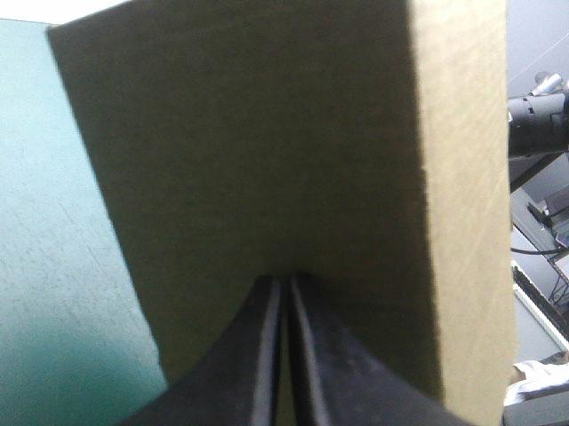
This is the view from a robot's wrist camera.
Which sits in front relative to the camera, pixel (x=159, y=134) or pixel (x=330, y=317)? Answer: The closer one is pixel (x=330, y=317).
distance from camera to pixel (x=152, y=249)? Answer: Looks like 0.150m.
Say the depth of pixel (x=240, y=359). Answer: Around 0.077m.
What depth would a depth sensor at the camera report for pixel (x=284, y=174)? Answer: 0.112m, roughly.
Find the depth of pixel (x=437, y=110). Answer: Around 0.103m.
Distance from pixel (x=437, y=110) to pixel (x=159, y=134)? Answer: Looks like 0.076m.
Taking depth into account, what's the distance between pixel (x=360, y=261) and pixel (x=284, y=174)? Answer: 0.029m or so.
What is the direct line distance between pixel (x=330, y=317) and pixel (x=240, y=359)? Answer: They're about 0.023m apart.
